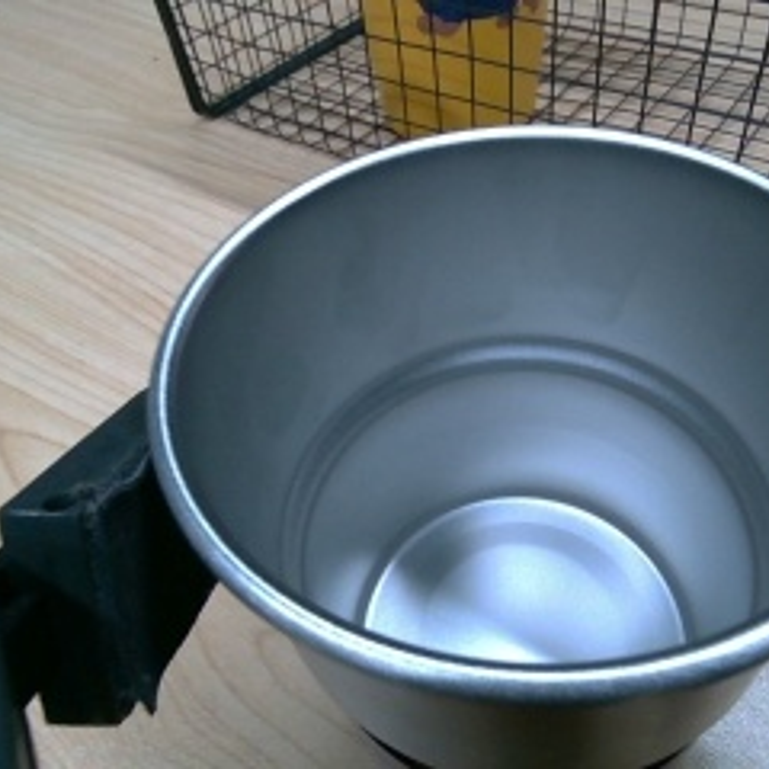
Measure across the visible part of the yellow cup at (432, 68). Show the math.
True span: about 5.9 cm
Endpoints: (373, 68), (539, 68)
Span in the image = 539 - 373 = 166 px
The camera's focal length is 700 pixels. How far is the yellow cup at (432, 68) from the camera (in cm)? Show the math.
Depth = focal length * true span / span in the image = 700 * 5.9 / 166 = 24.9 cm
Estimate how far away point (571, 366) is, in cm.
10.6
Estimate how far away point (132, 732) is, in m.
0.129
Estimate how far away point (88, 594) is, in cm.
6.2
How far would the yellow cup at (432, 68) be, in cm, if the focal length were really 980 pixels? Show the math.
Depth = focal length * true span / span in the image = 980 * 5.9 / 166 = 34.8 cm
